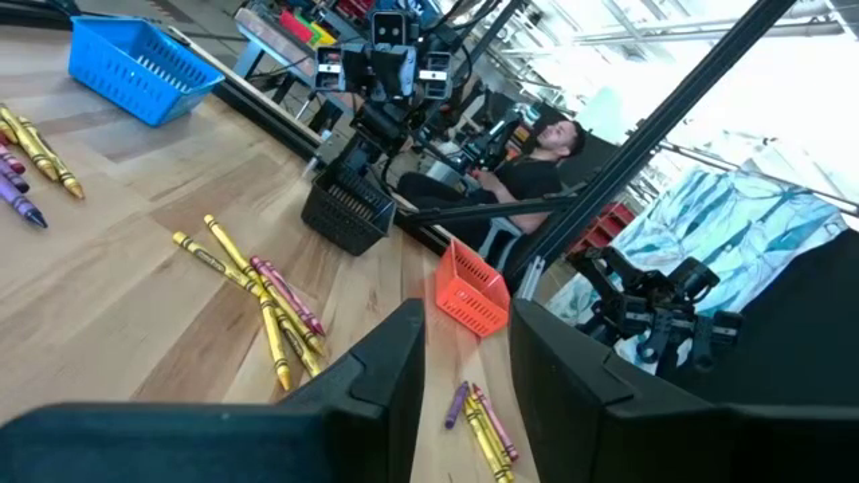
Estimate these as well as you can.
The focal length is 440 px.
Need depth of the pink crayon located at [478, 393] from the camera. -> In this image, the depth of the pink crayon located at [478, 393] is roughly 19.0 inches.
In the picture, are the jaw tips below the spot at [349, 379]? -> No.
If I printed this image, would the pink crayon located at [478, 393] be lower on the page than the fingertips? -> Yes.
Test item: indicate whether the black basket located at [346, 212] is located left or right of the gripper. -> Relative to the end effector, the black basket falls on the left.
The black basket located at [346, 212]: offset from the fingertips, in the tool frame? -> In the end effector's own frame, reaching the black basket located at [346, 212] takes a move of 4.6 inches left, 3.5 inches down and 16.2 inches forward.
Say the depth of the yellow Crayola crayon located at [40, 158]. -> The camera depth at the yellow Crayola crayon located at [40, 158] is 12.6 inches.
